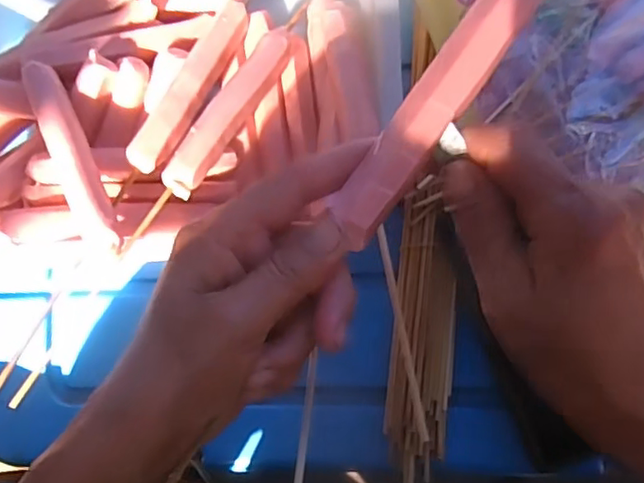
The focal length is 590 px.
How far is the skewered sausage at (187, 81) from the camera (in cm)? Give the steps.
Opposite edges: (244, 5), (137, 170)
Real size ≈ 11.6 cm
Size in the image = sqrt((244 - 137)^2 + (170 - 5)^2) = 197 px
Distance from the camera = focal length * real size / size in the image = 590 * 11.6 / 197 = 34.7 cm
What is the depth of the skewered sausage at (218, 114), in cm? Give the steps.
Opposite edges: (287, 32), (170, 190)
Real size ≈ 11.5 cm
Size in the image = sqrt((287 - 170)^2 + (190 - 32)^2) = 197 px
Distance from the camera = focal length * real size / size in the image = 590 * 11.5 / 197 = 34.4 cm
